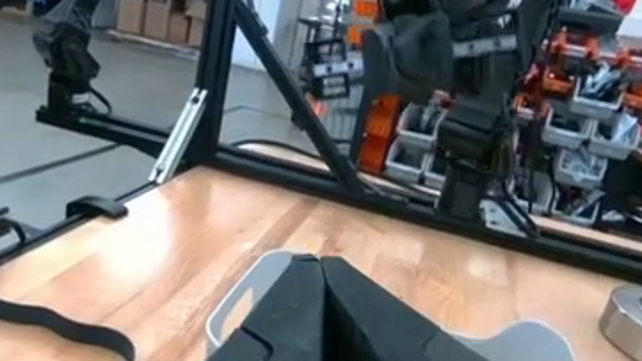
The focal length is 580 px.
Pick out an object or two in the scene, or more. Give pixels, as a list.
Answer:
- black band (32,347)

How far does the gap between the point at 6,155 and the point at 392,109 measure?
6.690 feet

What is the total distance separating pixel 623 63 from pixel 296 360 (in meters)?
2.308

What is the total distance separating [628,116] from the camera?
2.115 meters

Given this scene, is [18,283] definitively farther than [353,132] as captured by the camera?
No

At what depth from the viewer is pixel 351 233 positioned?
2.193 feet

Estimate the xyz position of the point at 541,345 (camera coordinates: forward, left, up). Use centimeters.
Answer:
(36.3, -13.2, -10.1)

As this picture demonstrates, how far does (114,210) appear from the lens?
57.7 centimetres

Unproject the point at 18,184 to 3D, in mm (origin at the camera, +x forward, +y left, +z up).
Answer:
(2619, 1455, -17)

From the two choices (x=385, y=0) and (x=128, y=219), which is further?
(x=128, y=219)

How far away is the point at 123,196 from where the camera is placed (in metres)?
0.631

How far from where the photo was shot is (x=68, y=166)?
9.710 feet

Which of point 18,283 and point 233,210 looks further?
point 233,210

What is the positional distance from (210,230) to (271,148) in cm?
32.7

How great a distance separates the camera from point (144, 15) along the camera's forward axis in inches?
205.92

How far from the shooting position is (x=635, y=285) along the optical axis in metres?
0.705

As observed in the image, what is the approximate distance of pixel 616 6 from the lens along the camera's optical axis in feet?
7.052

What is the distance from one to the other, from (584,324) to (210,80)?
0.517 metres
